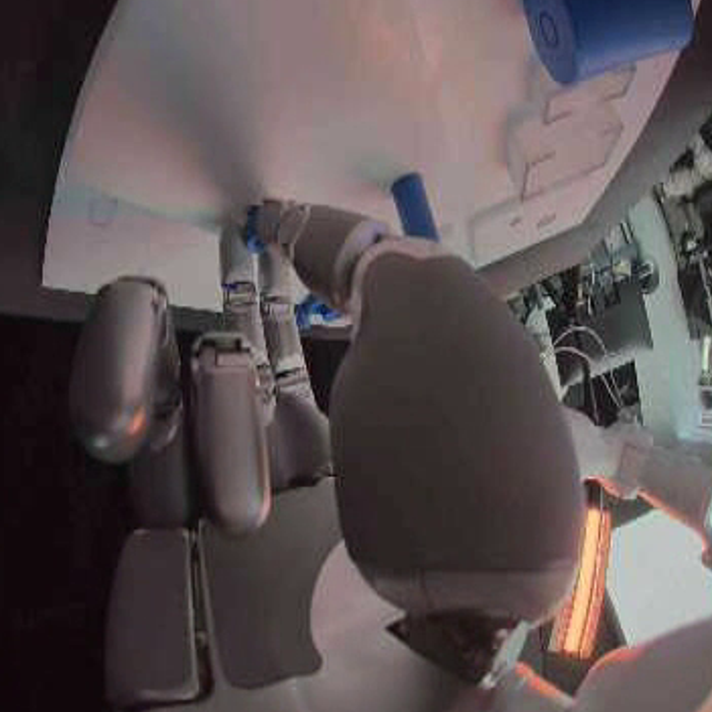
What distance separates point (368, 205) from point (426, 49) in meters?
0.083

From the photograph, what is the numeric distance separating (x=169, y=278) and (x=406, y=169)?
0.165 metres

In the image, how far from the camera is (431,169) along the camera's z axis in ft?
0.431

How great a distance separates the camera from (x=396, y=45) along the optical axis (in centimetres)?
6.5

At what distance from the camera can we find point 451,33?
6.3 cm

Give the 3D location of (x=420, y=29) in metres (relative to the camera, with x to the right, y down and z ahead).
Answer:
(0.023, -0.083, 0.061)

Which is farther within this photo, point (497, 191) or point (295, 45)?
point (497, 191)

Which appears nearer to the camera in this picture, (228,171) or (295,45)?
(295,45)

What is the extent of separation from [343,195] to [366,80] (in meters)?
0.060

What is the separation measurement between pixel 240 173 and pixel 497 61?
112 millimetres

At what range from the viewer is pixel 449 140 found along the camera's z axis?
113 millimetres

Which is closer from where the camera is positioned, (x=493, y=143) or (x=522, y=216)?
(x=493, y=143)

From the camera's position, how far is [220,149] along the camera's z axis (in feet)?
0.265

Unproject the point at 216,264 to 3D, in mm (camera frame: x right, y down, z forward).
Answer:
(-94, -48, 164)

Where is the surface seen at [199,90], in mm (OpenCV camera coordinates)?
(-47, -64, 58)

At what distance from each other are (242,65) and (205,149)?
0.102 ft

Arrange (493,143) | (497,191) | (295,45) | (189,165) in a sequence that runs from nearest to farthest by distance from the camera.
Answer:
(295,45), (189,165), (493,143), (497,191)

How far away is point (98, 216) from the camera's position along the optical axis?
3.38 inches

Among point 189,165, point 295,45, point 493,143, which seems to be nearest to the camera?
point 295,45

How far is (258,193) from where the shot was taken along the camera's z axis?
0.110 meters

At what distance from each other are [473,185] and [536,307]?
4.844ft

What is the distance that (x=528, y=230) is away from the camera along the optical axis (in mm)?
244

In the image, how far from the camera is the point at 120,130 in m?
0.054
